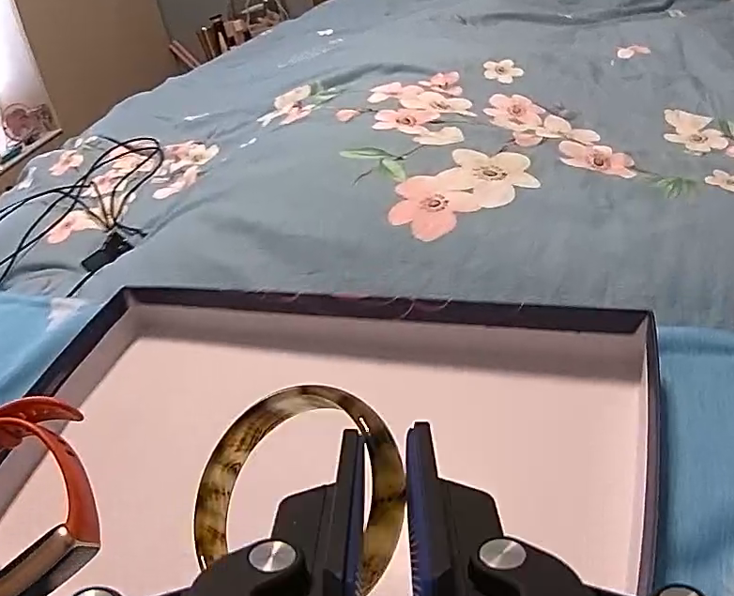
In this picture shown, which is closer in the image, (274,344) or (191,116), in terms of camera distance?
(274,344)

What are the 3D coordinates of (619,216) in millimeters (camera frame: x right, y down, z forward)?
(214, -70, 453)

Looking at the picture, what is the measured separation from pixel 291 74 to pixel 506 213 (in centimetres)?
67.3

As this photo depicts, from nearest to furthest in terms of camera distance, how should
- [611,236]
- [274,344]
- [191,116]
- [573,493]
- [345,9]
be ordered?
[573,493], [274,344], [611,236], [191,116], [345,9]

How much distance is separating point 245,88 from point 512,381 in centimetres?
100.4

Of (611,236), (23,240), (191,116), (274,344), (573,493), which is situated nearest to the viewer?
(573,493)

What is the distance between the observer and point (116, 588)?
20.4 cm

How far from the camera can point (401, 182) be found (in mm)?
529

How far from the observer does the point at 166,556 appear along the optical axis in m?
0.215

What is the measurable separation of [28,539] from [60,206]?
2.513 ft

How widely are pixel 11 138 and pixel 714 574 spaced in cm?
278.3

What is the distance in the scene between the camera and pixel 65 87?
2.199 m

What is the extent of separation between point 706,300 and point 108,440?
0.394 meters

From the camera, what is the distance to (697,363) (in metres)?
0.225

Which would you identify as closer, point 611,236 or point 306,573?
point 306,573

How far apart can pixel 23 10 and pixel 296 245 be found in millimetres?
2302

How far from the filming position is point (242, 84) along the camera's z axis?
112.6cm

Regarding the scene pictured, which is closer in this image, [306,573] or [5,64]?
[306,573]

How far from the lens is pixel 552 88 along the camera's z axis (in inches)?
29.63

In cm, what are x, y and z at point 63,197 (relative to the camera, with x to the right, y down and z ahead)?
(-52.2, -17.3, 88.5)

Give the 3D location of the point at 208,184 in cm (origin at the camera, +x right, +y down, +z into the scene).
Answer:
(-18.5, -13.3, 65.0)

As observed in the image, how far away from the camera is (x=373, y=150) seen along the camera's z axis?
1.906ft

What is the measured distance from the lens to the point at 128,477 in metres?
0.254
